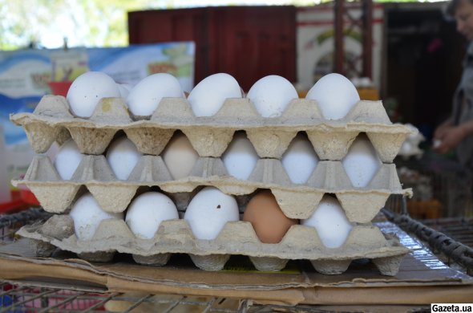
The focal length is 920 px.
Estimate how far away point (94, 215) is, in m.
0.749
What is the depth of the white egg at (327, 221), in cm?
72.4
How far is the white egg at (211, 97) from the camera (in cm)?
74.9
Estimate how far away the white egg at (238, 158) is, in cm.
74.7
